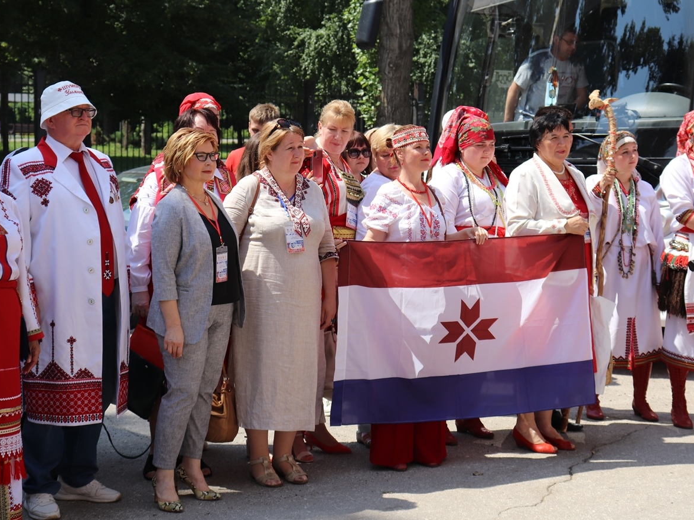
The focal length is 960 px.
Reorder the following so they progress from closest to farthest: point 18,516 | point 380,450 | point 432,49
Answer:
point 18,516
point 380,450
point 432,49

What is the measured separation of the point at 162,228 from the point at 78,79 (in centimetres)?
1457

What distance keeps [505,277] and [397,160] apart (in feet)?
3.07

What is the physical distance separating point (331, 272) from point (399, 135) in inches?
34.8

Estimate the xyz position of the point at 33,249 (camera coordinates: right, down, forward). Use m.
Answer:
(-1.43, -0.05, 4.45)

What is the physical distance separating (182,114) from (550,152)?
2.14 metres

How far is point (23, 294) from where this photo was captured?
424 centimetres

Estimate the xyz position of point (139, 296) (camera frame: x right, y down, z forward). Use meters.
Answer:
(-1.05, 0.18, 4.89)

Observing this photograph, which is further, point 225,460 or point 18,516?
point 225,460

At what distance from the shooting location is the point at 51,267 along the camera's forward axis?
14.5 feet

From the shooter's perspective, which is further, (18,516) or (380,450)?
(380,450)

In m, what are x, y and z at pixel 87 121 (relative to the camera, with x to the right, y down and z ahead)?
(-1.24, -0.66, 4.62)

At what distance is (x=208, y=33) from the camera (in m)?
20.0

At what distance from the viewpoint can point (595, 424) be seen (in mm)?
6324

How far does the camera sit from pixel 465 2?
9.23 m

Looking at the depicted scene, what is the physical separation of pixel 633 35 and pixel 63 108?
16.3ft

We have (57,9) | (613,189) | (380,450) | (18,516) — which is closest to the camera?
(18,516)

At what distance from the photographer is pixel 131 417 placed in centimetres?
644

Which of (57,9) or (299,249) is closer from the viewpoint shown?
(299,249)

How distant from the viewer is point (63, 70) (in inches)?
707

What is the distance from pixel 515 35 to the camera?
8.57 meters

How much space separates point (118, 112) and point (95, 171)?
1534cm

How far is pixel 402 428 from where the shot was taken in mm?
5315
